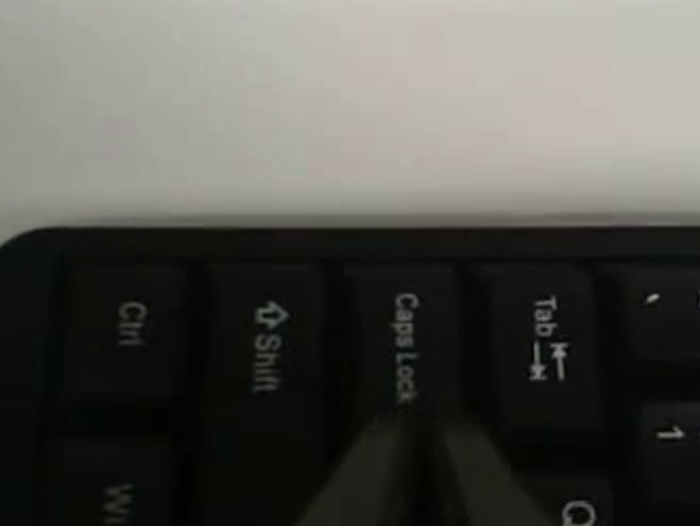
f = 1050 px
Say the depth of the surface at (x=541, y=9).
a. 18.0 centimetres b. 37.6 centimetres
a
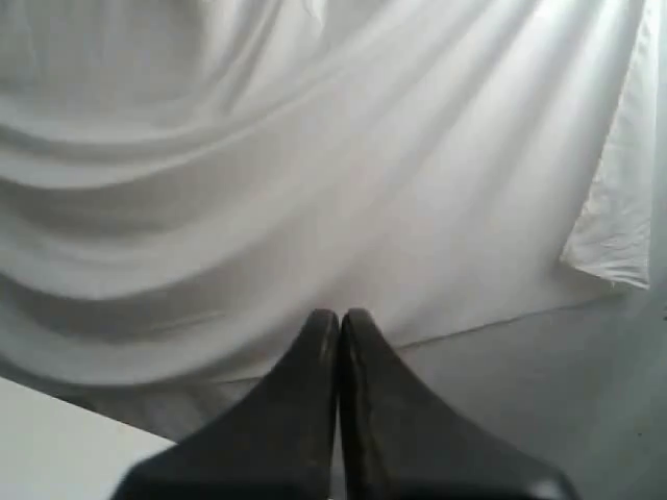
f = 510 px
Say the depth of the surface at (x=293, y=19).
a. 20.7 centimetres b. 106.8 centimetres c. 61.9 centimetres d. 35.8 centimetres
b
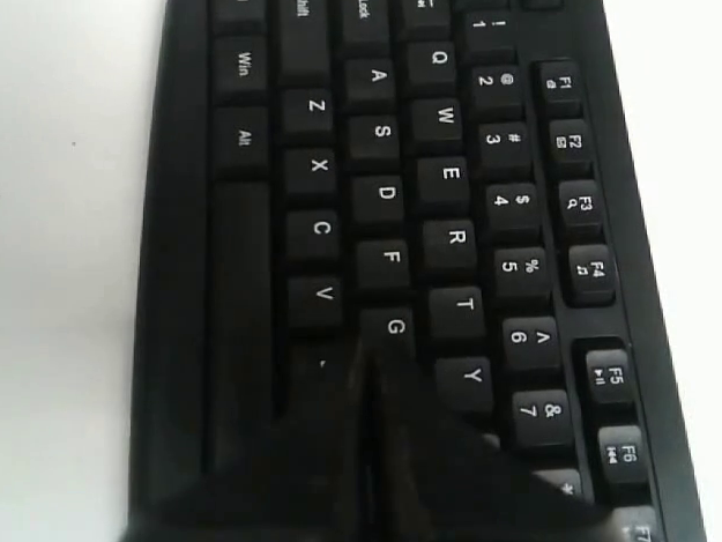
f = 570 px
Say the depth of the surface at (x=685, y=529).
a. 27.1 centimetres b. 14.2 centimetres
b
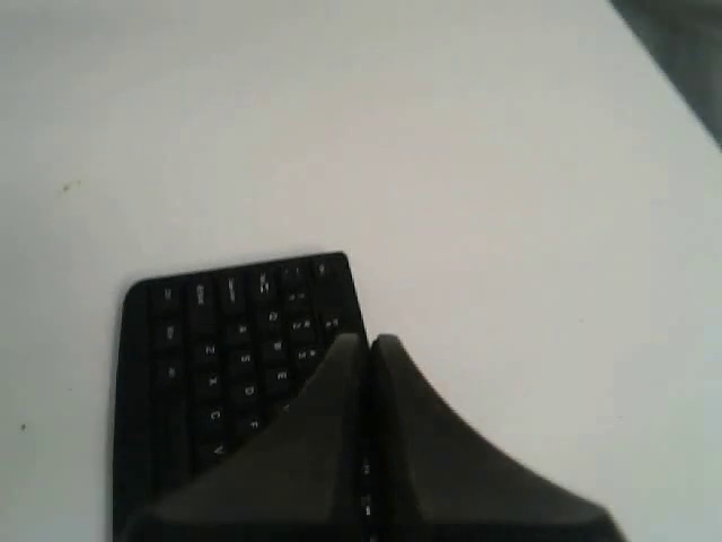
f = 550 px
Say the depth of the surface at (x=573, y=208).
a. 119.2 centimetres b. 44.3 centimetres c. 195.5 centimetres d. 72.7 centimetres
b
